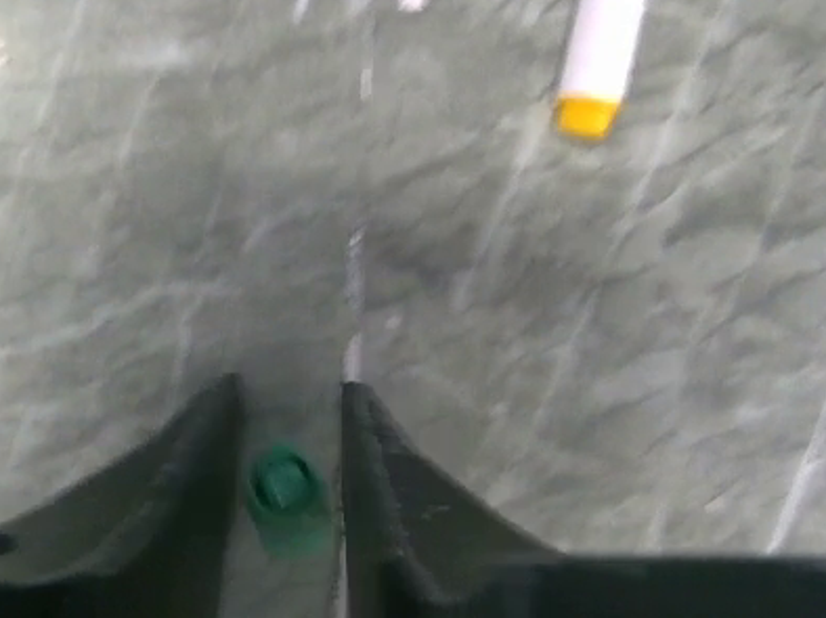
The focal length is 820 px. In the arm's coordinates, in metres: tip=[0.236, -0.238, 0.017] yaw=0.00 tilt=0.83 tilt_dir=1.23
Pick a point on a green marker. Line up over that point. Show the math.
Green marker: at (288, 495)
Going straight down, the gripper lands at: (276, 389)
Offset right in the picture ≈ 0.001 m
Offset up in the picture ≈ -0.019 m
Picture right, in the arm's axes = (cos(yaw), sin(yaw)) = (cos(0.00), sin(0.00)) = (1.000, 0.000)
Picture up, in the arm's axes = (-sin(yaw), cos(yaw)) = (0.000, 1.000)
Move = offset right × picture right + offset up × picture up = 0.001 × (1.000, 0.000) + (-0.019) × (0.000, 1.000) = (0.001, -0.019) m
Goal = tip + move = (0.236, -0.238) + (0.001, -0.019) = (0.237, -0.257) m
Distance to move = √(0.001² + (-0.019)²) = 0.019 m
Lined up already (within 0.02 m)? 0.019 < 0.02, so yes
